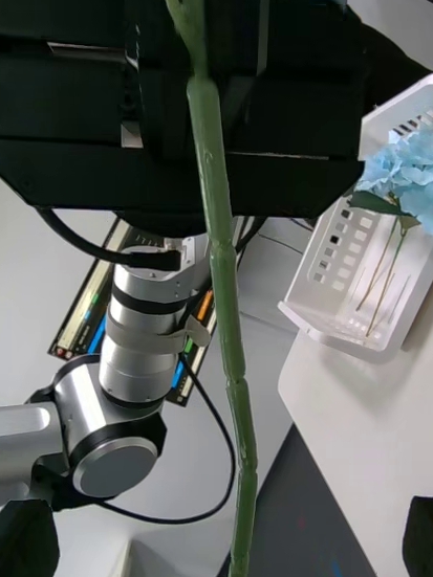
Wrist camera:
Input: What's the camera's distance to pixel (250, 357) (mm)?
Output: 2531 millimeters
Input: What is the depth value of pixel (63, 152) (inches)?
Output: 4.9 inches
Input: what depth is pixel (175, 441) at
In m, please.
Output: 2.592 meters
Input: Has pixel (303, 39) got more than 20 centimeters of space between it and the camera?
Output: No
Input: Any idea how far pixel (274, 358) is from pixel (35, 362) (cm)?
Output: 140.1 centimeters
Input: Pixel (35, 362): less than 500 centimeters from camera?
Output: Yes
